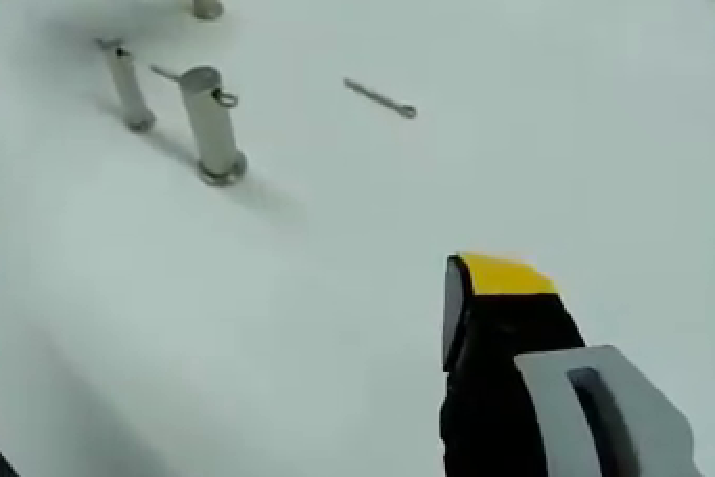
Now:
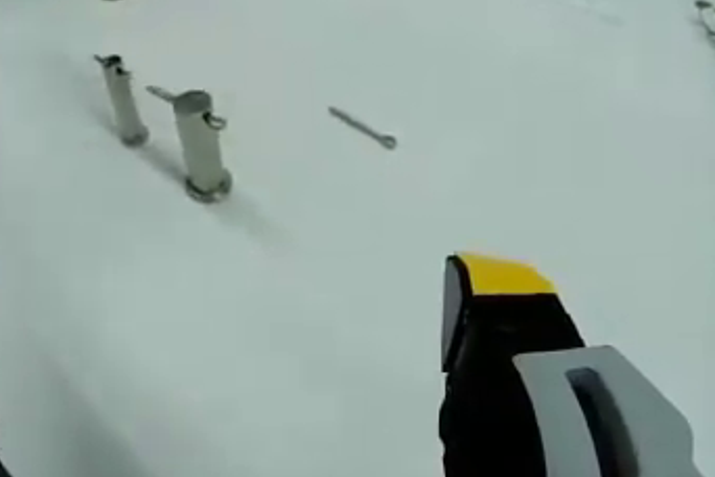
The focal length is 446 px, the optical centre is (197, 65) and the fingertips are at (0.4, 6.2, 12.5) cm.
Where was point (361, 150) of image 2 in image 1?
[379, 121]
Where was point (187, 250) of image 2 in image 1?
[198, 235]
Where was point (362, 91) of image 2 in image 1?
[375, 60]
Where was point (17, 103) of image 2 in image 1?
[21, 95]
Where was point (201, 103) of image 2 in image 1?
[210, 80]
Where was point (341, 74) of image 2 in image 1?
[353, 44]
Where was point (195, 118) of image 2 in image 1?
[204, 96]
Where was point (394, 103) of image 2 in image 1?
[409, 71]
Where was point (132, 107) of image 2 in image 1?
[137, 90]
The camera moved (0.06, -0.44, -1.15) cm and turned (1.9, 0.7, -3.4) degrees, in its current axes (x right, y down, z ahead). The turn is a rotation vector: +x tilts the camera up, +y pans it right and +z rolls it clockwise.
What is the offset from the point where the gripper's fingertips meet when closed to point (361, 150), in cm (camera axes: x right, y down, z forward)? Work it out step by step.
Same point in image 1: (379, 121)
Lens distortion: small
Without the rotation = (379, 121) rotated by (-1.9, -0.7, 3.4) degrees = (370, 146)
Disparity in x = 370 - 361 = 9 px, too small to triangulate
Estimated depth: about 25.5 cm
Right of the camera: about 10.0 cm
Down from the camera: about 5.2 cm
Offset = (right, down, depth) - fingertips = (10.0, 5.2, 25.5) - (0.4, 6.2, 12.5) = (9.6, -1.0, 13.0) cm
Between the fingers? no
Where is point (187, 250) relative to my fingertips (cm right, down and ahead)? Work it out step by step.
Same point in image 1: (198, 235)
Lens distortion: small
Without the rotation = (198, 235) rotated by (-1.9, -0.7, 3.4) degrees = (182, 252)
Disparity in x = 182 - 187 = -5 px, too small to triangulate
Estimated depth: about 21.8 cm
Right of the camera: about -0.5 cm
Down from the camera: about 9.6 cm
Offset = (right, down, depth) - fingertips = (-0.5, 9.6, 21.8) - (0.4, 6.2, 12.5) = (-0.9, 3.4, 9.3) cm
Between the fingers? no
